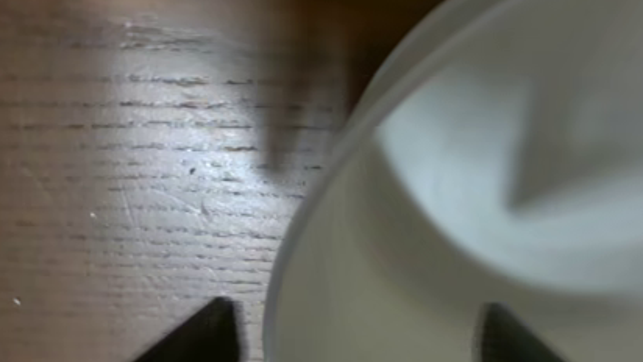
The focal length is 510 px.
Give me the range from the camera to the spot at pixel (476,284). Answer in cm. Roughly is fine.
About 12 cm.
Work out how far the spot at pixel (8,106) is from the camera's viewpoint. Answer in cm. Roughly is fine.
About 11 cm.
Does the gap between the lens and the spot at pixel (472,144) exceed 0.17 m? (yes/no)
No.
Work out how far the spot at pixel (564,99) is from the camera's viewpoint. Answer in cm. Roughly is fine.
About 10 cm.
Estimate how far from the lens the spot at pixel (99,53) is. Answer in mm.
About 98 mm.
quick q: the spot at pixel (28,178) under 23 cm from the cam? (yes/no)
Yes.
